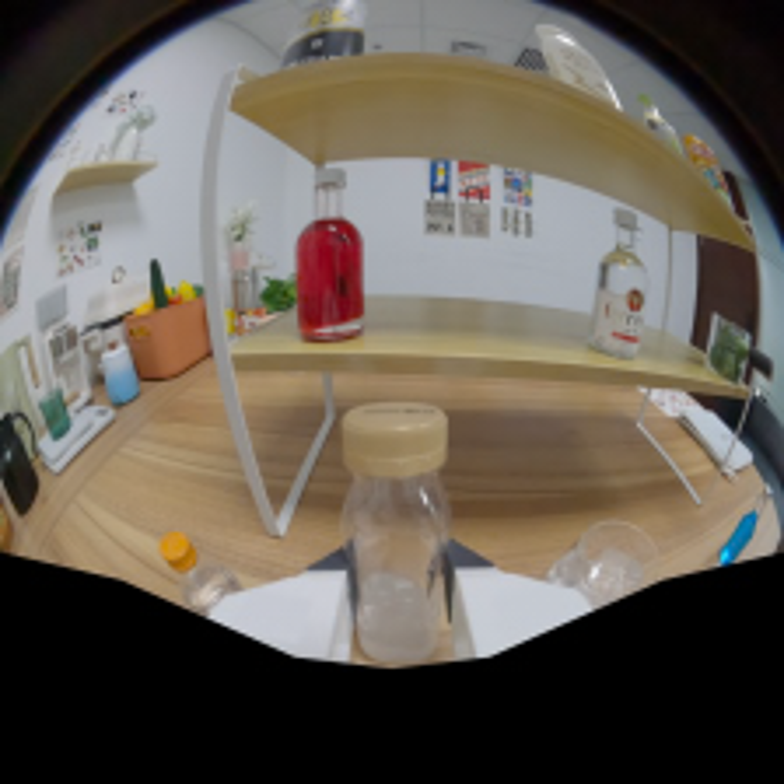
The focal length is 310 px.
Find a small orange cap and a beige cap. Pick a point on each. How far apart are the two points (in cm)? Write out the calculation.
Small orange cap: at (176, 551), depth ≈ 9.9 cm
Beige cap: at (393, 439), depth ≈ 8.7 cm
Difference in the image plane ≈ 11.5 cm
Depth difference = 9.9 − 8.7 = 1.2 cm
Straight-line distance = √(difference in the image plane² + depth difference²) = √(11.5² + 1.2²) = 11.6 cm
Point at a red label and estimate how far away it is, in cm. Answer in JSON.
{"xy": [617, 299], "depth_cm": 13.9}
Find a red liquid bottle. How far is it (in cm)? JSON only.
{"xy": [330, 271], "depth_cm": 14.6}
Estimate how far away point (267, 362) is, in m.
0.152
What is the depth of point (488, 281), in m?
1.822
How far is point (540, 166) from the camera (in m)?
0.213
